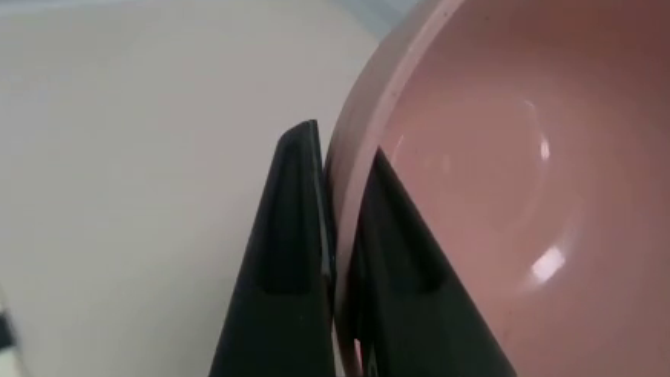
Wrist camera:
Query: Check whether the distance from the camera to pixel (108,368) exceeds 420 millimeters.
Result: No.
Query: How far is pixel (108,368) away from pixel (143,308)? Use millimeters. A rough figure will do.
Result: 48
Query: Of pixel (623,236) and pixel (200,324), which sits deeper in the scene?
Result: pixel (200,324)
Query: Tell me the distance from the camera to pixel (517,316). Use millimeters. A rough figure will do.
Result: 161
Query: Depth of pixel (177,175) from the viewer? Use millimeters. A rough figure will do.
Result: 456
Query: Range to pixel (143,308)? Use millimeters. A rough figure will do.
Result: 358
